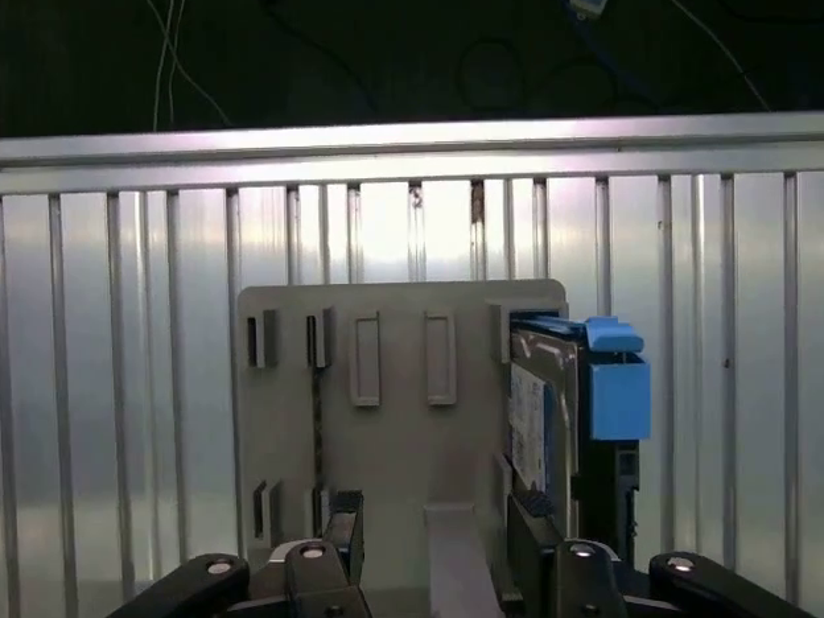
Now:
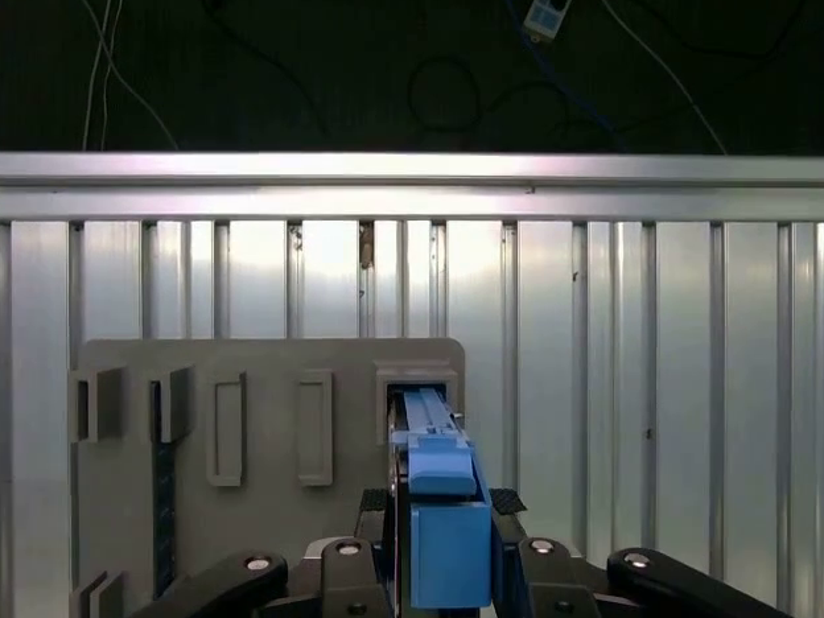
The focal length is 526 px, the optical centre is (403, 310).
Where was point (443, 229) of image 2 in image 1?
[542, 186]
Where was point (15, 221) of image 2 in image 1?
[182, 189]
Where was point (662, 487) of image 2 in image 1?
[740, 408]
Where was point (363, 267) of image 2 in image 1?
[473, 221]
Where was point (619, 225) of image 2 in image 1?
[700, 177]
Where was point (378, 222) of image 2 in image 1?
[487, 181]
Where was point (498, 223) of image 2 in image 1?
[592, 179]
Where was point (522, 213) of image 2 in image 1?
[613, 169]
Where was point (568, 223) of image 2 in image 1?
[654, 177]
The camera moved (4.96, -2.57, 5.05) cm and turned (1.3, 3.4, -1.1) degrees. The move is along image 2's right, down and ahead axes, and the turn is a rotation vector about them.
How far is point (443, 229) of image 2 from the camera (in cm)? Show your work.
Match in image 1: (542, 186)
Lens distortion: small
With the camera's turn undone = (542, 186) rotated by (-1.3, -3.4, 1.1) degrees = (511, 202)
Disparity in x = 511 - 443 = 68 px
Pixels from centre = 511 - 403 = 108 px
Depth = (focal length * move right - pixels from centre * move ahead) / disparity = (526 * 4.96 - 108 * 5.05) / 68 = (2608.96 - 545.4) / 68 = 2063.56 / 68 = 30.3 cm
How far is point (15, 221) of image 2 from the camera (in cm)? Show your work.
Match in image 1: (182, 189)
Lens distortion: small
With the camera's turn undone = (182, 189) rotated by (-1.3, -3.4, 1.1) degrees = (148, 194)
Disparity in x = 148 - 15 = 133 px
Pixels from centre = 148 - 403 = -255 px
Depth = (focal length * move right - pixels from centre * move ahead) / disparity = (526 * 4.96 - (-255) * 5.05) / 133 = (2608.96 - (-1287.75)) / 133 = 3896.71 / 133 = 29.3 cm
